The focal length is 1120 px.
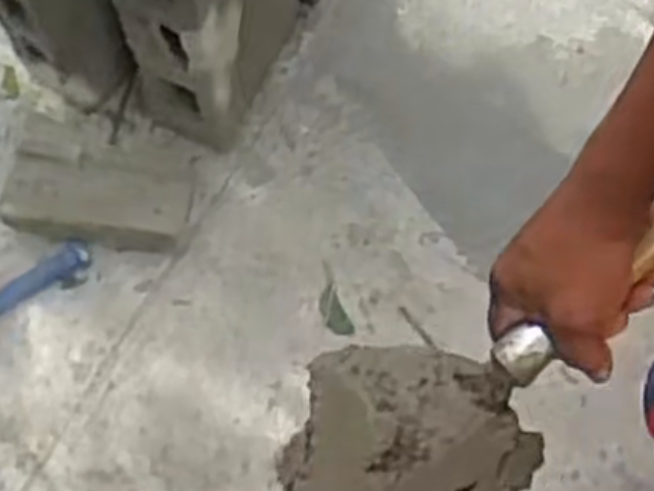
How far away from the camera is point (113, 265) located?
1.353 m

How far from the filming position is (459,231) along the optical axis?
133.4 cm

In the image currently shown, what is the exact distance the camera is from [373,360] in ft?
2.127

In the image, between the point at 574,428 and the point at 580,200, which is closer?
the point at 580,200

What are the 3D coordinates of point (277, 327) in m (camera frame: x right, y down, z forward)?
(-0.054, 0.091, 1.308)

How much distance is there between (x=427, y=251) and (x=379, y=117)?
0.187 meters

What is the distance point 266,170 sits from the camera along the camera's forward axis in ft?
4.496

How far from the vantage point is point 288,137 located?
1384 mm

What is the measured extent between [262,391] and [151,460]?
0.136 metres

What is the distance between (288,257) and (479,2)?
0.423 metres

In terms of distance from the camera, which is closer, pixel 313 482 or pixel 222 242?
pixel 313 482

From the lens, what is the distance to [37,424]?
130.0cm

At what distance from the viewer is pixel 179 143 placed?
1.384m

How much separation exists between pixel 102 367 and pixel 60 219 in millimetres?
174

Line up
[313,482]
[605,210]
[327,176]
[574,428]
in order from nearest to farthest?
1. [605,210]
2. [313,482]
3. [574,428]
4. [327,176]

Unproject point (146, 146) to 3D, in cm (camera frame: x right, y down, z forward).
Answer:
(-21.5, -12.0, 138.1)

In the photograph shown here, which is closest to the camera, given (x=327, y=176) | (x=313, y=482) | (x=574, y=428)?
(x=313, y=482)

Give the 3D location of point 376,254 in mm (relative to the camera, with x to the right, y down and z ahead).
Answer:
(59, 10, 1322)

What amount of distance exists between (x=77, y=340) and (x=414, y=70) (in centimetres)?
51.9

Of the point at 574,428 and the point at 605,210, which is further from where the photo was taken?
the point at 574,428

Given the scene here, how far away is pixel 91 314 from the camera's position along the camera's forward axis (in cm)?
134.3

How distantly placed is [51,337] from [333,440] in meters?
0.770

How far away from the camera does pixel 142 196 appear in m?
1.346
